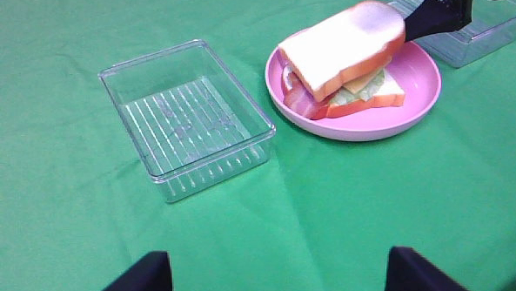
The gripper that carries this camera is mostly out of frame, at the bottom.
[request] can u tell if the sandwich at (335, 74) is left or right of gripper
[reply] right
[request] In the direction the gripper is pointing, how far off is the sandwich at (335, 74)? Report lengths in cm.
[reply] approximately 37.2 cm
